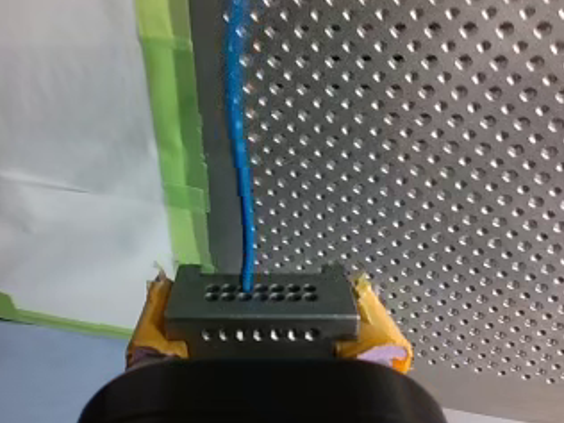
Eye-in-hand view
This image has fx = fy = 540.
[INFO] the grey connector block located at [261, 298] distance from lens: 12.1 cm.
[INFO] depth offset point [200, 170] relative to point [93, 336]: -21.4 cm.
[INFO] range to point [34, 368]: 69.3 cm.
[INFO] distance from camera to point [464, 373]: 50.8 cm.
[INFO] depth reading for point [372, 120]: 37.8 cm.
